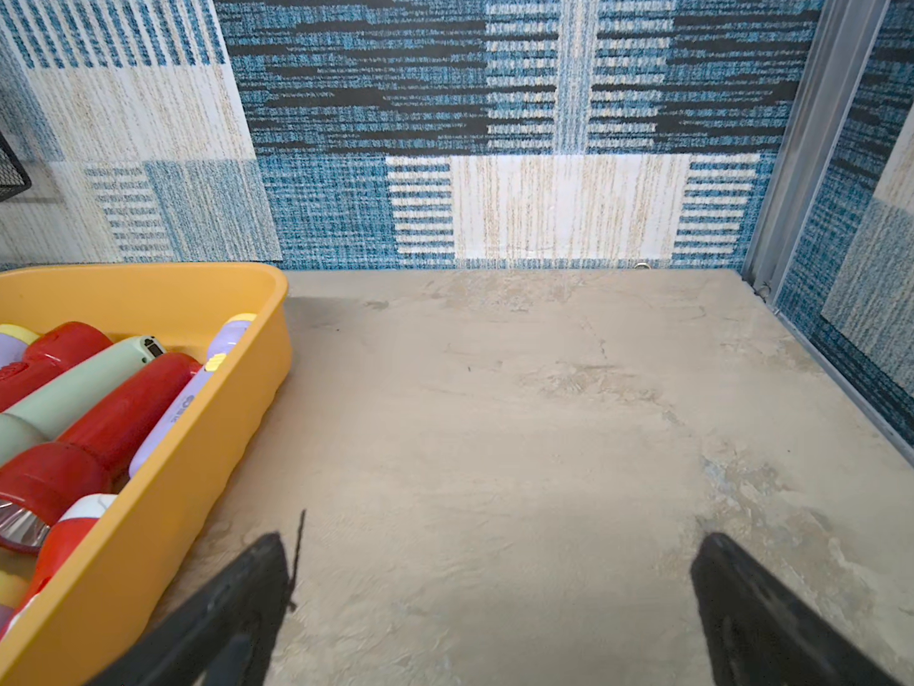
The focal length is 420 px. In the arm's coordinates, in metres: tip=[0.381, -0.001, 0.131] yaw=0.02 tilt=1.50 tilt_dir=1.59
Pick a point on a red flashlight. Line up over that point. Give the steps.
Red flashlight: pixel (23, 497)
Where the gripper would land: below the picture
Gap right in the picture ≈ -0.223 m
Gap up in the picture ≈ 0.073 m
Picture right, in the arm's axes = (cos(yaw), sin(yaw)) = (cos(0.02), sin(0.02)) = (1.000, 0.020)
Picture up, in the arm's axes = (-sin(yaw), cos(yaw)) = (-0.020, 1.000)
Move = gap right * picture right + gap up * picture up = -0.223 * (1.000, 0.020) + 0.073 * (-0.020, 1.000) = (-0.224, 0.069) m
Target = tip + move = (0.381, -0.001) + (-0.224, 0.069) = (0.157, 0.068) m
Length of the move = sqrt((-0.224)^2 + 0.069^2) = 0.234 m
Lined up before moving (within 0.02 m)? 0.234 >= 0.02, so no
